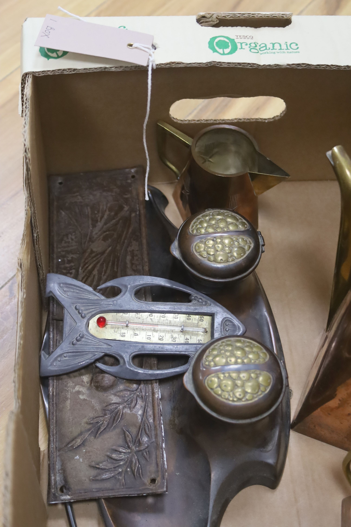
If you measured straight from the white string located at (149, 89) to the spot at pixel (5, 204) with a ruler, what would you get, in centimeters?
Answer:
roughly 19.7 centimeters
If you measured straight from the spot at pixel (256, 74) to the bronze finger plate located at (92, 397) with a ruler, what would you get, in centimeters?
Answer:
roughly 30.8 centimeters
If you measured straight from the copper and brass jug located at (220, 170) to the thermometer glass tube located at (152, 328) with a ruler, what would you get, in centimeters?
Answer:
roughly 17.9 centimeters
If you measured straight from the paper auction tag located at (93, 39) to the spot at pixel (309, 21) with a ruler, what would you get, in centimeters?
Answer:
roughly 18.7 centimeters
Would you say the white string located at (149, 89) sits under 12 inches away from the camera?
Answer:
no
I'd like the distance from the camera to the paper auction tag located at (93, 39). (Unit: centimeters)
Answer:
About 57.2 centimeters from the camera.
